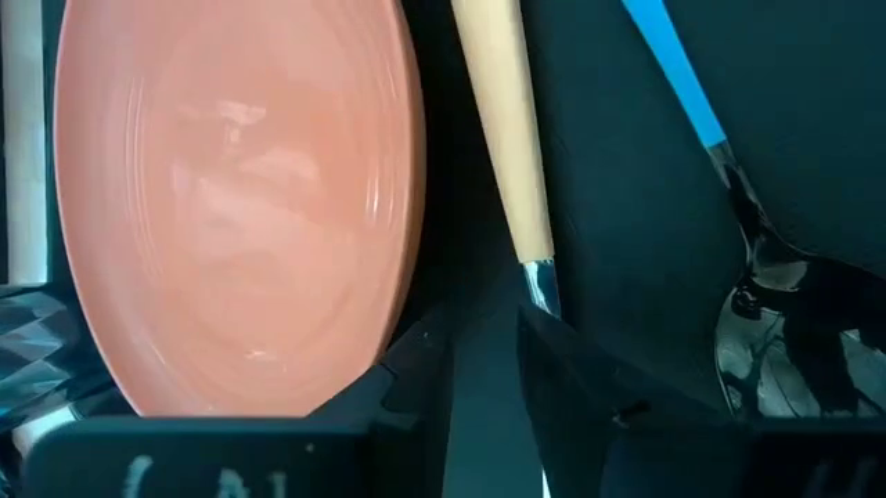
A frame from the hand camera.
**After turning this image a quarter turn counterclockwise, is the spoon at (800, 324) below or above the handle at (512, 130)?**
above

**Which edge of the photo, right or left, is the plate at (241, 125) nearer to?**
left

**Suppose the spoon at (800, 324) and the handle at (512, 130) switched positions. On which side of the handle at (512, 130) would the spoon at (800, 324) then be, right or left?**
left

